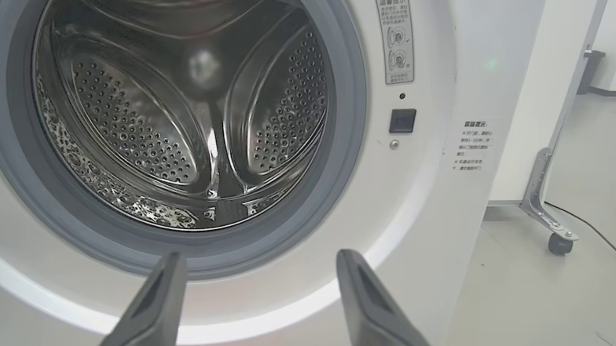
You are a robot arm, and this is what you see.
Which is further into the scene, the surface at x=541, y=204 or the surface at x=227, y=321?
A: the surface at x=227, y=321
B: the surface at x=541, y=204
B
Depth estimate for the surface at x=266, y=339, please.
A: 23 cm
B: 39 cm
B
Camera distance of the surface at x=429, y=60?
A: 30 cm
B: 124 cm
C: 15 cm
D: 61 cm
A
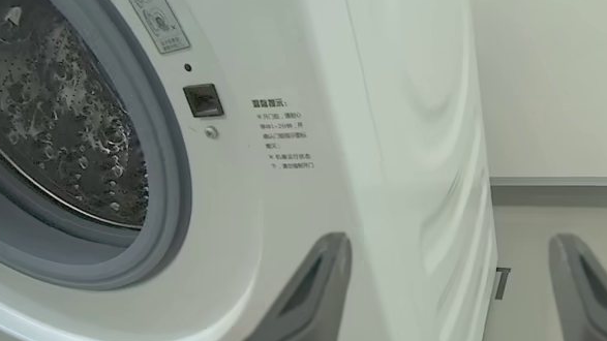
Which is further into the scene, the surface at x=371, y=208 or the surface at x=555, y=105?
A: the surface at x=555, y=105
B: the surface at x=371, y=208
A
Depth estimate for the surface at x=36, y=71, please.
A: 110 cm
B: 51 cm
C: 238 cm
B
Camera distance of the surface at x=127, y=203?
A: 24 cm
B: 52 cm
B
